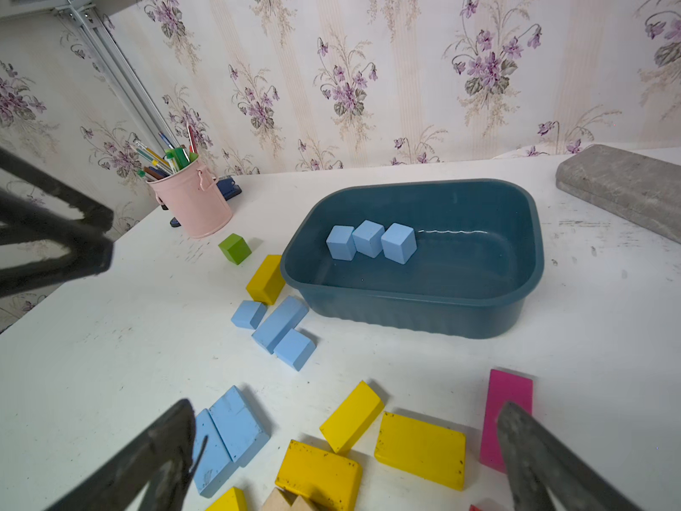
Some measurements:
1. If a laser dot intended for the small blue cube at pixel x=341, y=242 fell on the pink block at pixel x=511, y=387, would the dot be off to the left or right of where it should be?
Right.
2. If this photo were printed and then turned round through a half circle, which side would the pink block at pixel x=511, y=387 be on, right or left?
Left.
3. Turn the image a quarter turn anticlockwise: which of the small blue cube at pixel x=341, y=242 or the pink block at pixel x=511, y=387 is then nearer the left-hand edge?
The small blue cube.
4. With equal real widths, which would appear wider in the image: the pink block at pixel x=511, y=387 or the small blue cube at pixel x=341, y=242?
The pink block.
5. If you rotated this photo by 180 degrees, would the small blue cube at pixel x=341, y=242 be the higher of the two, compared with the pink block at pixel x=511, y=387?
No.
